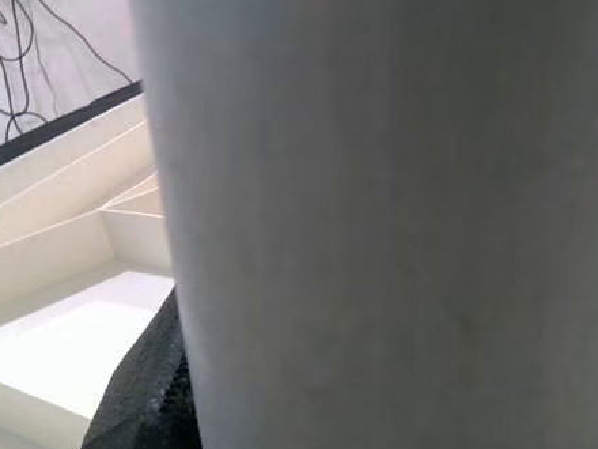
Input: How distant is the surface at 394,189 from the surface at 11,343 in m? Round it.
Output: 0.31 m
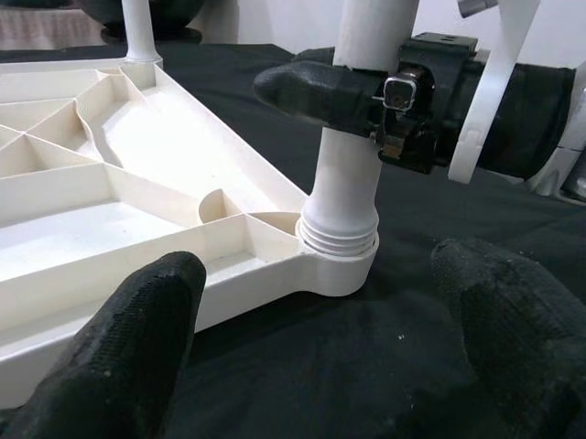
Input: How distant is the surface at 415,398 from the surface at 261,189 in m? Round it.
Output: 0.19 m
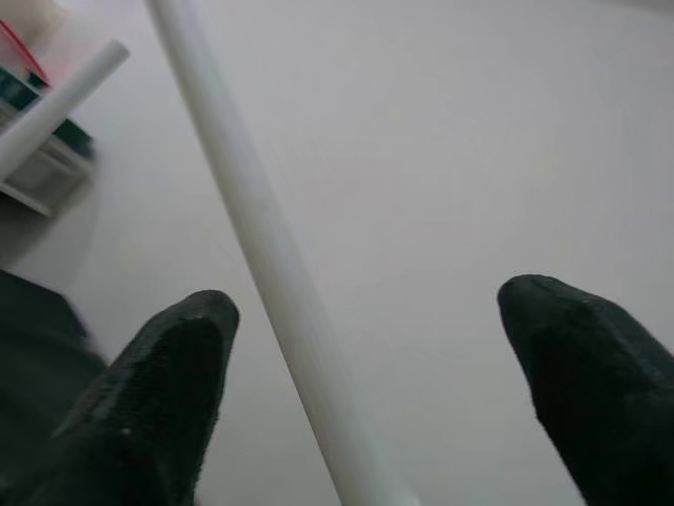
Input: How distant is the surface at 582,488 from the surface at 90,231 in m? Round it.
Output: 0.97 m
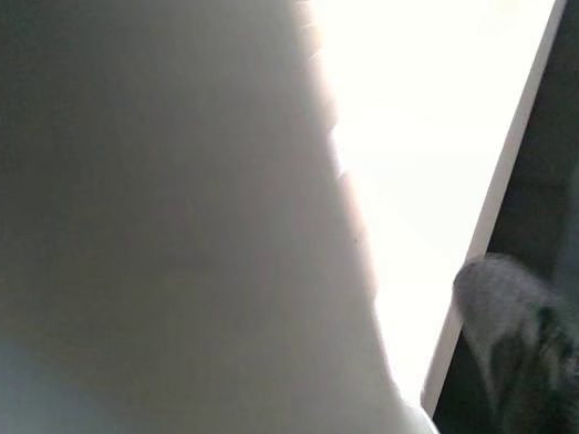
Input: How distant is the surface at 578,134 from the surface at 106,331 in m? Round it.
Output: 0.26 m
